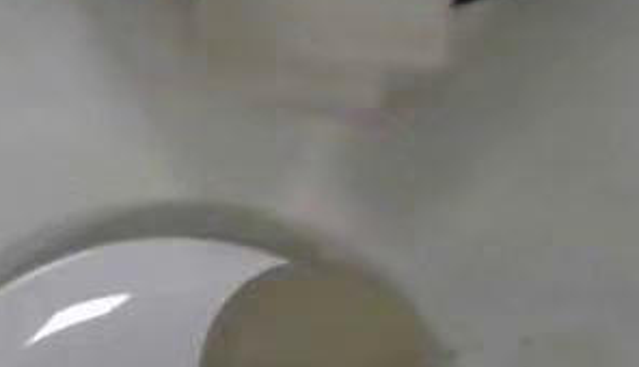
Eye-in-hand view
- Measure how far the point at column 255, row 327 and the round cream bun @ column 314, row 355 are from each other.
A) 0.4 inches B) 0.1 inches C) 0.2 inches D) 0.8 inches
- D
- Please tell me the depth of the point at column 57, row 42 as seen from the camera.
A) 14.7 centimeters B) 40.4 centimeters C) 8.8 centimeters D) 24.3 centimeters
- B
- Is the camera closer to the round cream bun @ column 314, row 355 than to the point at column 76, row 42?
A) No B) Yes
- B
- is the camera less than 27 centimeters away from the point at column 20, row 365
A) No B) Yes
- A
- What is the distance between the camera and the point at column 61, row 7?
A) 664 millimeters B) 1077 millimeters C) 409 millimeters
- C
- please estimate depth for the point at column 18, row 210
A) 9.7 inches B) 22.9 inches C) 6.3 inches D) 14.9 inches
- D
